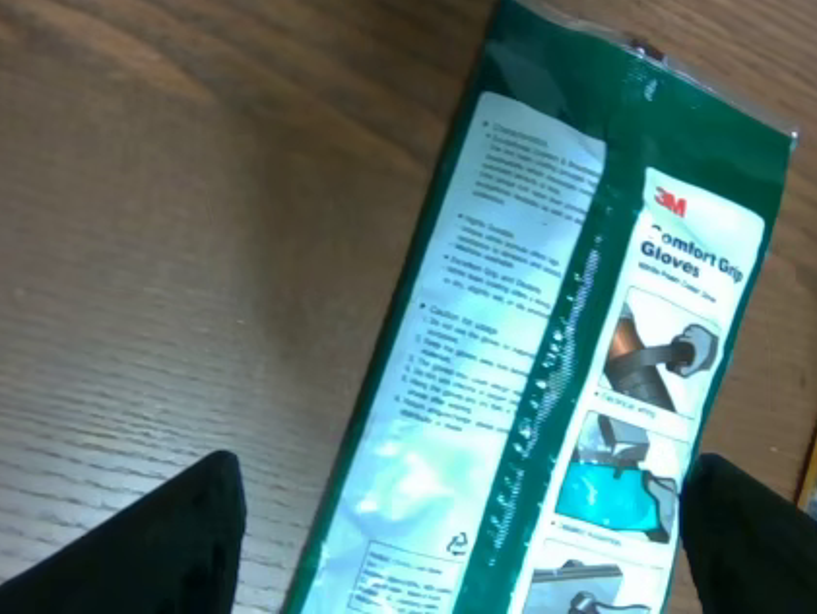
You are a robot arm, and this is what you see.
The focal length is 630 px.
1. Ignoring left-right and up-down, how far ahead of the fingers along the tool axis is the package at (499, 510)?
0.088 metres
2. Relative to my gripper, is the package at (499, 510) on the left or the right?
right
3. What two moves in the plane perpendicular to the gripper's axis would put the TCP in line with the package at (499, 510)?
right: 0.015 metres, then down: 0.100 metres
